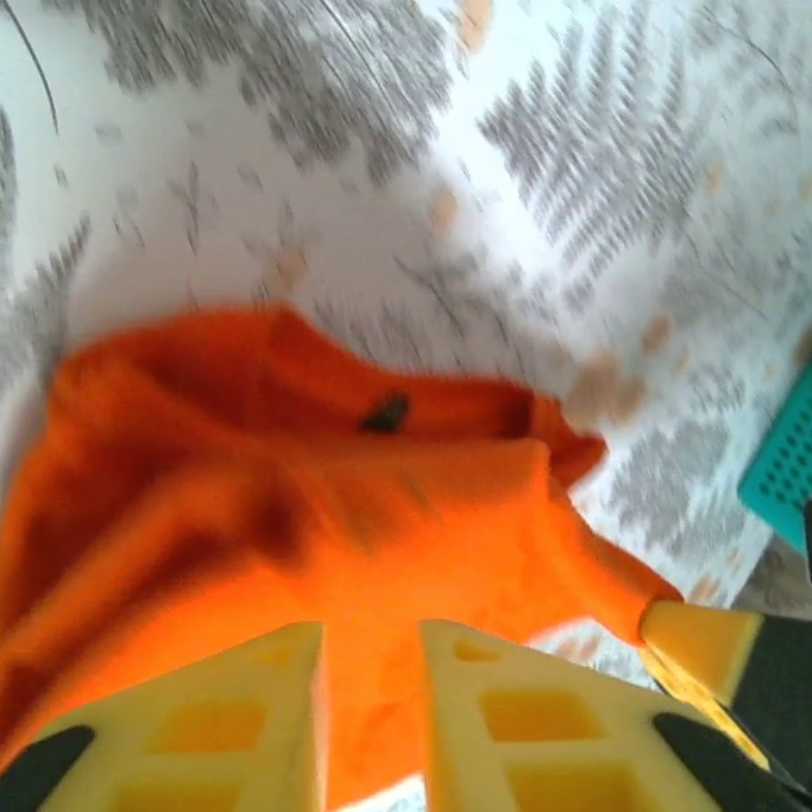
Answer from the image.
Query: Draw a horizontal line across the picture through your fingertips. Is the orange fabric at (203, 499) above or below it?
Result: above
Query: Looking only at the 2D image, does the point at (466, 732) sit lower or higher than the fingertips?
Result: lower
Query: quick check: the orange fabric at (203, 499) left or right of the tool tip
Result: left
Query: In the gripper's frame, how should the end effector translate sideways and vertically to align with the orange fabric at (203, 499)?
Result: 0.044 m left, 0.026 m down
